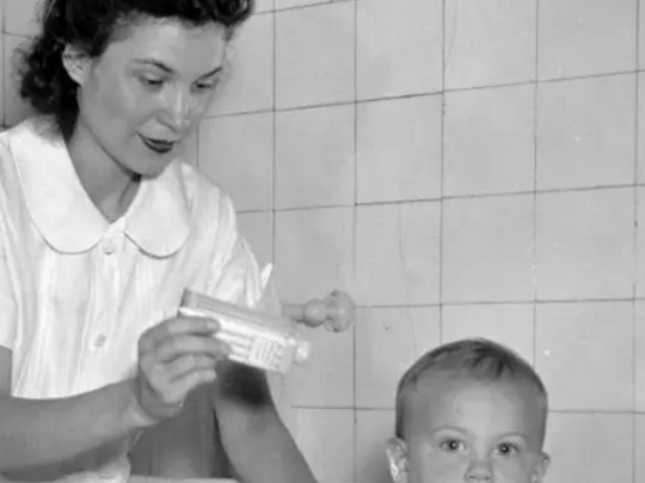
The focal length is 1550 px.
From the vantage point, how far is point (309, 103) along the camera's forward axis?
292cm

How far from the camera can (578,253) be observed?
8.61ft

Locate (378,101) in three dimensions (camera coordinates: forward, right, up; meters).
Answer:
(2.84, 0.10, 0.25)

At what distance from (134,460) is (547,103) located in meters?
0.99

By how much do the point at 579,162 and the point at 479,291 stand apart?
28 cm

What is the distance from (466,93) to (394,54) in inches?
6.6

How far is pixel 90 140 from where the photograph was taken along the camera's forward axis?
2.03 m

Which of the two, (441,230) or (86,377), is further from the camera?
(441,230)

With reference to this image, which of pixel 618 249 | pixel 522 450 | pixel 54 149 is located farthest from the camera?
pixel 618 249

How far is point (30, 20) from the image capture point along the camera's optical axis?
313cm

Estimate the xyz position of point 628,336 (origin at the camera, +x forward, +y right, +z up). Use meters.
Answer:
(2.57, 0.50, -0.16)

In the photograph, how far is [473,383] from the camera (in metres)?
1.65

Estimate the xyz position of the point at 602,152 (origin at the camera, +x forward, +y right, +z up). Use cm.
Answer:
(261, 46, 15)

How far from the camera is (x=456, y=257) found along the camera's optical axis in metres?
2.74

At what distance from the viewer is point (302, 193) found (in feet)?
9.58

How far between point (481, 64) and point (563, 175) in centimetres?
25

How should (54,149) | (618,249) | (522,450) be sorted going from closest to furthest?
1. (522,450)
2. (54,149)
3. (618,249)

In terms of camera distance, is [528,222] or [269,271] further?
[528,222]

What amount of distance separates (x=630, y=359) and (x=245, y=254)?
74 centimetres

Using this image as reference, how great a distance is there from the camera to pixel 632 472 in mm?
2555

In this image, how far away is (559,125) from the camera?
8.69 feet

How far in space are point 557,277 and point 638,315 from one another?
153mm
